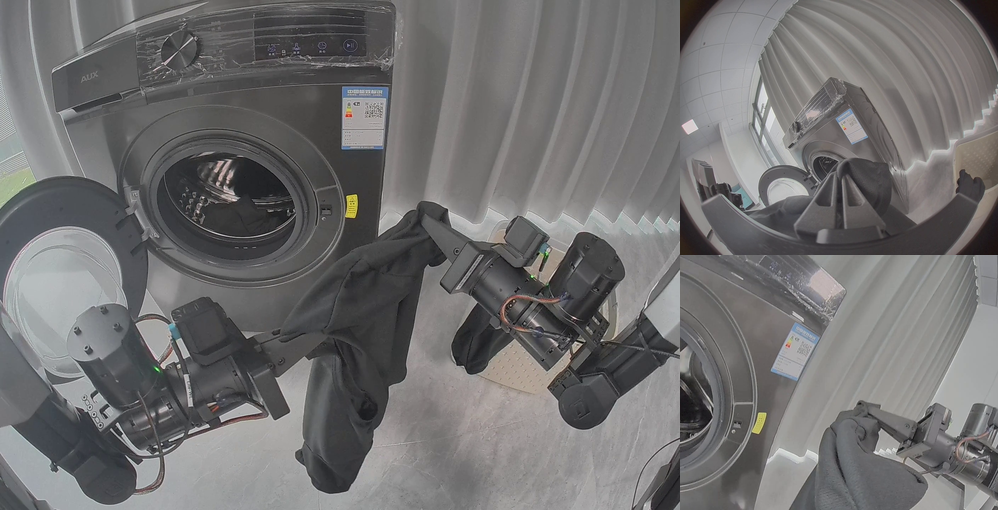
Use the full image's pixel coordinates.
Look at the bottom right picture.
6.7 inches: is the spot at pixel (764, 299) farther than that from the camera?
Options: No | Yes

Yes

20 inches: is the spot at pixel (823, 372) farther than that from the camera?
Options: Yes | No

Yes

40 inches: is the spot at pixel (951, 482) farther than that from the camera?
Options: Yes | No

Yes

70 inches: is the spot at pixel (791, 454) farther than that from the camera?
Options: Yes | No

No

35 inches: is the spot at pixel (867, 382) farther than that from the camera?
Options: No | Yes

Yes

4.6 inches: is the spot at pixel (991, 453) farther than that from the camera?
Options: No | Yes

Yes

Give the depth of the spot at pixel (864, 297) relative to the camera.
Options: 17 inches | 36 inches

36 inches

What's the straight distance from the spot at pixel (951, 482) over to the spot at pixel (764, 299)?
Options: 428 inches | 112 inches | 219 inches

112 inches

